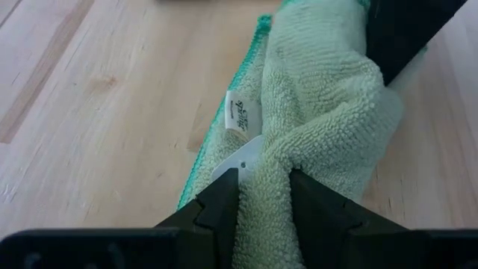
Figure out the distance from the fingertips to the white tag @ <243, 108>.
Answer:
around 1.4 inches
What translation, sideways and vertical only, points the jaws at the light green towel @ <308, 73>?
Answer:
right 0.9 inches; up 1.7 inches
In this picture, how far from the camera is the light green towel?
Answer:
around 4.6 inches
